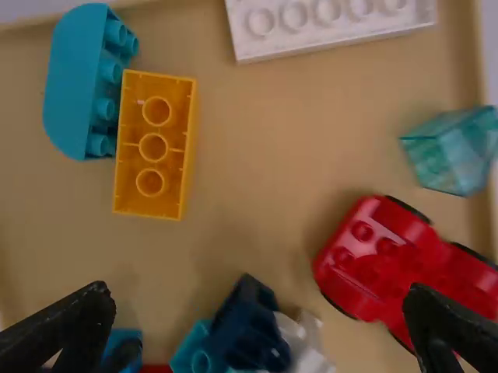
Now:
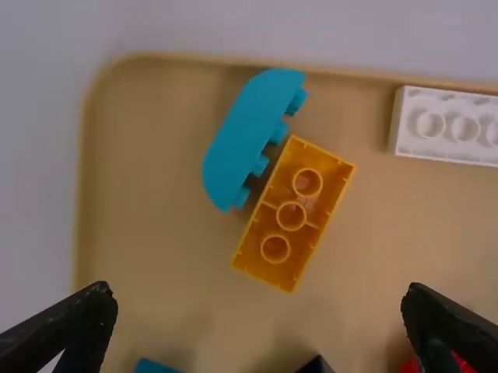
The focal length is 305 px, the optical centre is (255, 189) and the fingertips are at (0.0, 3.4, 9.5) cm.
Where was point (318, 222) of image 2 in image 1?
[180, 145]
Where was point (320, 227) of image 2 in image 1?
[183, 149]
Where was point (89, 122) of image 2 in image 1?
out of view
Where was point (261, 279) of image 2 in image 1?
[146, 214]
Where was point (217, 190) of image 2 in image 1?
[66, 143]
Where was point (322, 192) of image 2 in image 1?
[175, 115]
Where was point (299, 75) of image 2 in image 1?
[102, 7]
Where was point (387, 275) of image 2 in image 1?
[278, 177]
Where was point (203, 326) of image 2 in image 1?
[129, 280]
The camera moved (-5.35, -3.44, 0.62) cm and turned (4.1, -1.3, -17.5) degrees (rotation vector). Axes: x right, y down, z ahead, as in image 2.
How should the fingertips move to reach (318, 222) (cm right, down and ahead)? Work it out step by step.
In image 1: (180, 145)
Lens distortion: small
Without the rotation = (180, 145) rotated by (-4.1, 1.3, 17.5) degrees = (201, 148)
Parallax in x = 201 - 318 = -117 px
Pixels from centre = 201 - 255 = -54 px
Depth = (focal length · move right - pixels from centre · move ahead) / parallax = (305 · (-5.35) - (-54) · 0.62) / (-117) = (-1631.75 - (-33.48)) / (-117) = -1598.27 / (-117) = 13.7 cm
Right of the camera = (x - centre x) · depth / focal length = (318 - 255) · 13.7 / 305 = 2.8 cm
Down from the camera = (y - centre y) · depth / focal length = (222 - 189) · 13.7 / 305 = 1.5 cm
Offset = (right, down, depth) - fingertips = (2.8, 1.5, 13.7) - (0.0, 3.4, 9.5) = (2.8, -1.9, 4.2) cm
Between the fingers? no
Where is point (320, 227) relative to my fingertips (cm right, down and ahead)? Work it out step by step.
In image 1: (183, 149)
Lens distortion: small
Without the rotation = (183, 149) rotated by (-4.1, 1.3, 17.5) degrees = (203, 152)
Parallax in x = 203 - 320 = -117 px
Pixels from centre = 203 - 255 = -52 px
Depth = (focal length · move right - pixels from centre · move ahead) / parallax = (305 · (-5.35) - (-52) · 0.62) / (-117) = (-1631.75 - (-32.24)) / (-117) = -1599.51 / (-117) = 13.7 cm
Right of the camera = (x - centre x) · depth / focal length = (320 - 255) · 13.7 / 305 = 2.9 cm
Down from the camera = (y - centre y) · depth / focal length = (227 - 189) · 13.7 / 305 = 1.7 cm
Offset = (right, down, depth) - fingertips = (2.9, 1.7, 13.7) - (0.0, 3.4, 9.5) = (2.9, -1.7, 4.2) cm
Between the fingers? no
